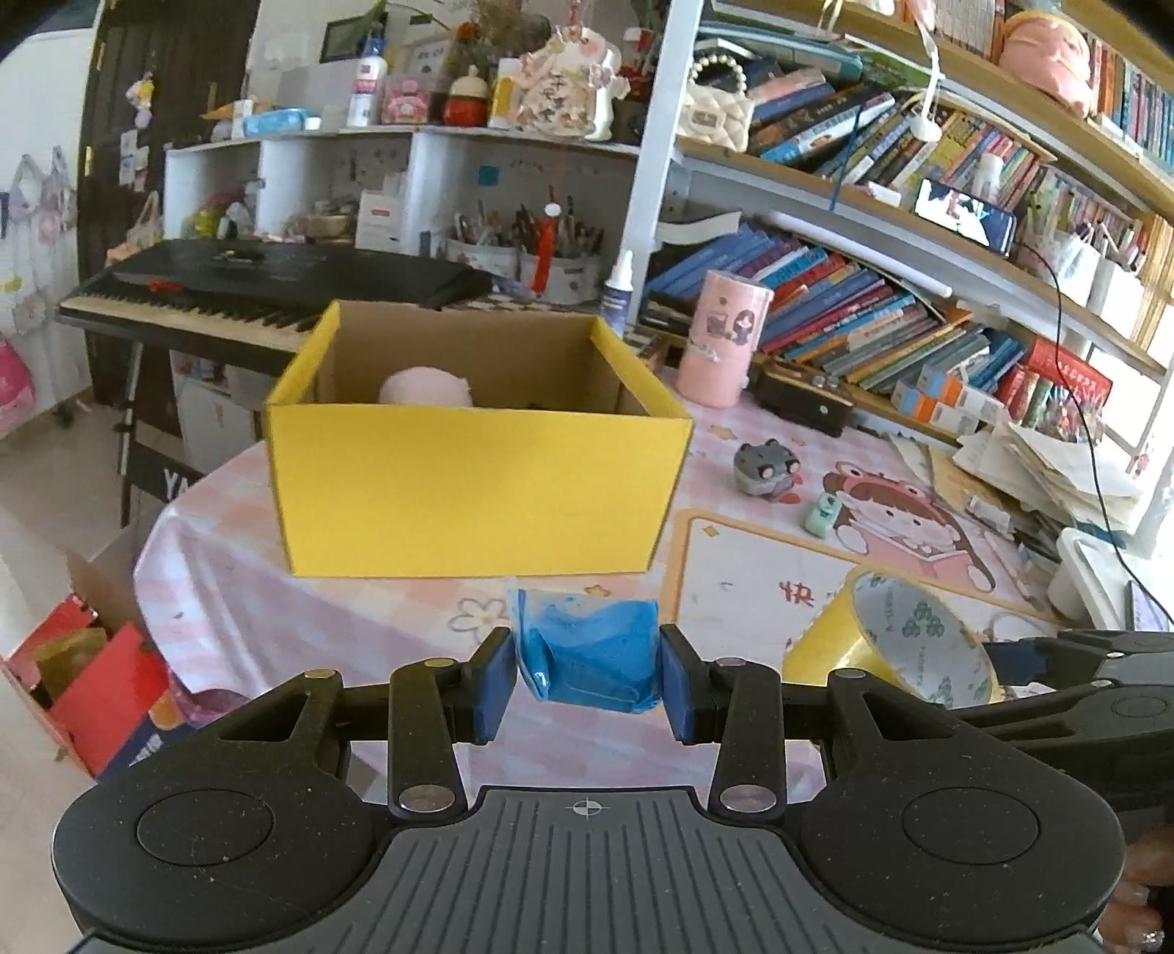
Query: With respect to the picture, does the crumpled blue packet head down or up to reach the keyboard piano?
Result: Up
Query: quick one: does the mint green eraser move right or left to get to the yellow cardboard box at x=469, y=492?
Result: Left
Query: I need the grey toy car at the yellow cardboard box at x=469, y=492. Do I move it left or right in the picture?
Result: Left
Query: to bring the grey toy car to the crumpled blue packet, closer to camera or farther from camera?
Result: Closer
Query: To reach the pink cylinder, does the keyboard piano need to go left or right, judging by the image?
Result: Right
